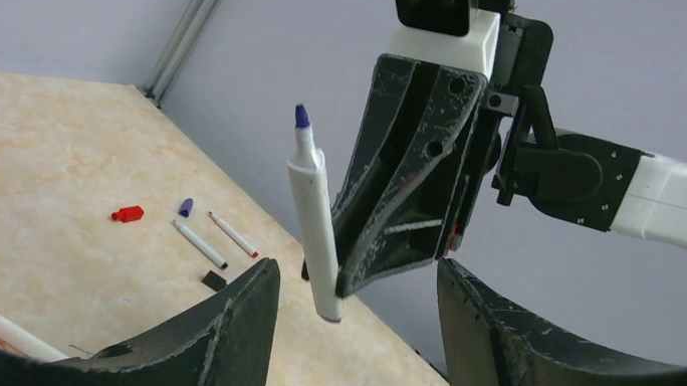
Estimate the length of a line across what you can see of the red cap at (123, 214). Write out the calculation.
Real size ≈ 3.3 cm
Edge pixels: (111, 217), (143, 211)
Size in the image = sqrt((143 - 111)^2 + (217 - 211)^2) = 33 px
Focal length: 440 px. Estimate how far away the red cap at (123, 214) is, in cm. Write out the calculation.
Depth = focal length * real size / size in the image = 440 * 3.3 / 33 = 44.0 cm
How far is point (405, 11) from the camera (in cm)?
22.0
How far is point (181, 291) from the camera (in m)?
0.448
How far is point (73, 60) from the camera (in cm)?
62.4
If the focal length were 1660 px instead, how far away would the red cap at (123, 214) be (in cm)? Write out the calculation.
Depth = focal length * real size / size in the image = 1660 * 3.3 / 33 = 166.0 cm
